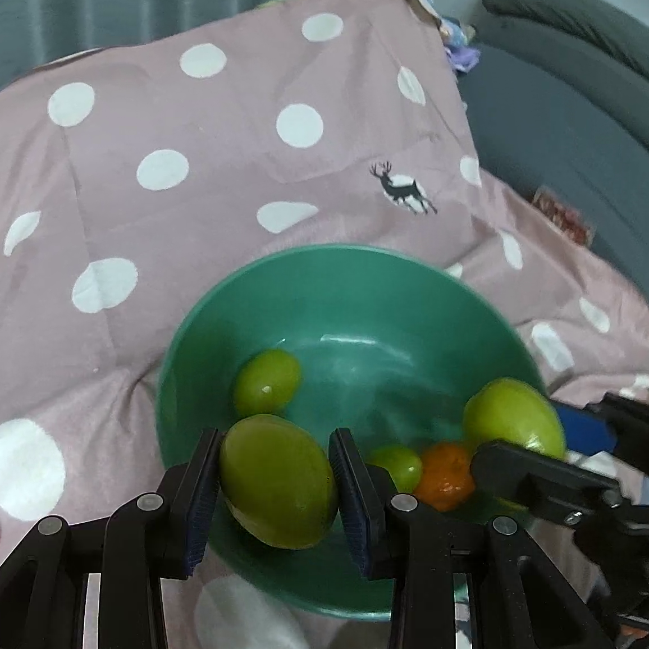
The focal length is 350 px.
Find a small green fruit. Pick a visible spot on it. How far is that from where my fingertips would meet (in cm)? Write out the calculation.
Where the fingertips would meet: at (277, 438), depth ≈ 13.1 cm
Small green fruit: at (266, 383), depth ≈ 20.6 cm
Forward = object depth - fingertip depth = 20.6 - 13.1 = 7.5 cm
Right of the fingertips ≈ -0.6 cm
Down from the fingertips ≈ -1.4 cm
Total distance = √(forward² + right² + down²) = √(7.5² + (-0.6)² + (-1.4)²) = 7.7 cm
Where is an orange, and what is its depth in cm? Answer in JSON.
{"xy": [446, 475], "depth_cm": 16.8}
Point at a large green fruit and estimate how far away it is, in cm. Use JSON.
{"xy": [280, 469], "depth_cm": 9.1}
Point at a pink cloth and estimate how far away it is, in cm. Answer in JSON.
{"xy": [168, 104], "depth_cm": 37.4}
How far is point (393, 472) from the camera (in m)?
0.164
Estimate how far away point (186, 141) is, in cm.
39.4
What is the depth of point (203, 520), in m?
0.081
